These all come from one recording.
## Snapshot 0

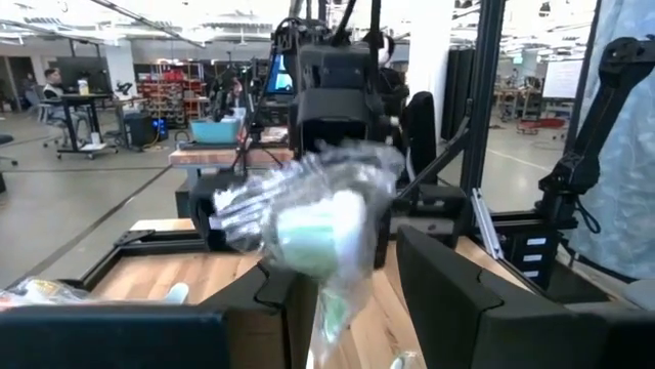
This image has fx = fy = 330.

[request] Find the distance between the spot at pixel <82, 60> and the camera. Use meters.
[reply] 4.70
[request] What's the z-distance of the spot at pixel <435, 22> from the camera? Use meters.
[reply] 3.71
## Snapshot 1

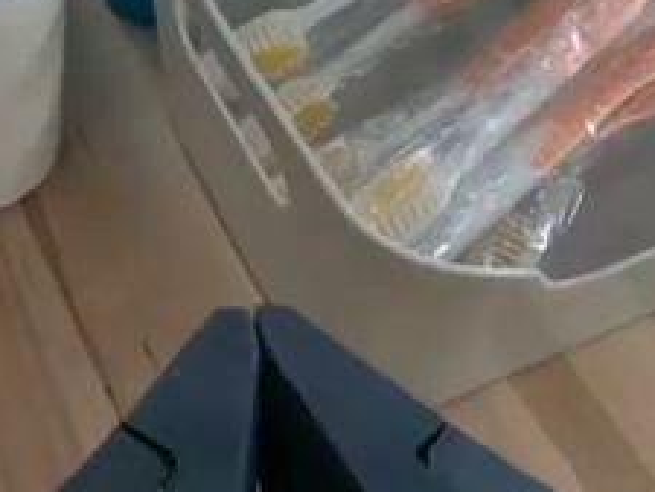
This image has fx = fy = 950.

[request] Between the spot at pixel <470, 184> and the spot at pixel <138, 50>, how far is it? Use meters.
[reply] 0.12
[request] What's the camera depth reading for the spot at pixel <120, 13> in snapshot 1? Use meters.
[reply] 0.28
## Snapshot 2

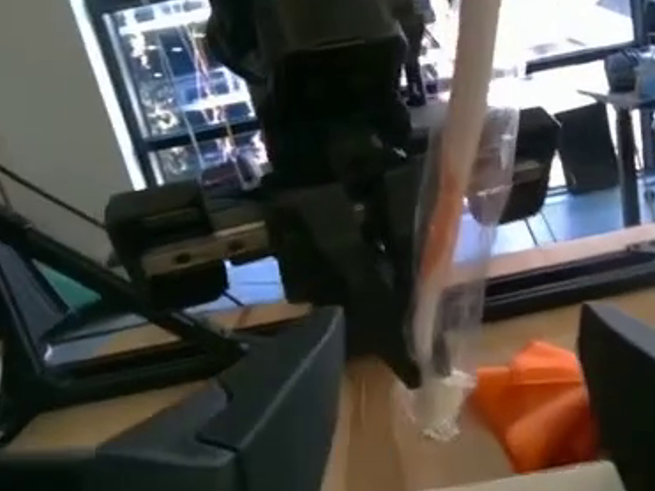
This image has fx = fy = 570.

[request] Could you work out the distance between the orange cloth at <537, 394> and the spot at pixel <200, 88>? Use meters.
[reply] 3.46
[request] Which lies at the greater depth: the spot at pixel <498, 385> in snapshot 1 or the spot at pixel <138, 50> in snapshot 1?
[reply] spot at pixel <138, 50> in snapshot 1
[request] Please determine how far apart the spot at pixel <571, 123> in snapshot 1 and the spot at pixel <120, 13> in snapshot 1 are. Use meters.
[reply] 0.14
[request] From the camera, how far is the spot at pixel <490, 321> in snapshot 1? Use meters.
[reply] 0.19
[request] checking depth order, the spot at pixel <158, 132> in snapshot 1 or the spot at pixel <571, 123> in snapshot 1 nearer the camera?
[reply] spot at pixel <571, 123> in snapshot 1
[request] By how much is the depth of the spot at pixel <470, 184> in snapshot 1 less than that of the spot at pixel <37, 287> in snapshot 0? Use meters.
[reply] 0.16
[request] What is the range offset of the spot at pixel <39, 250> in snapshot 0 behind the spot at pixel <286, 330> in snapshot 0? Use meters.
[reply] 2.32
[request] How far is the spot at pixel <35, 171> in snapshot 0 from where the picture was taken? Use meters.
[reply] 4.29
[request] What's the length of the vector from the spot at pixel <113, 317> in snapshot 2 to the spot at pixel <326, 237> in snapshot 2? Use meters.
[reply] 3.62
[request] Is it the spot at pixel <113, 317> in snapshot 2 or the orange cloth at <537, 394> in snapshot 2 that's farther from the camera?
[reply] spot at pixel <113, 317> in snapshot 2
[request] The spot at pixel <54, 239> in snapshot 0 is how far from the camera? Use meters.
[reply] 2.55
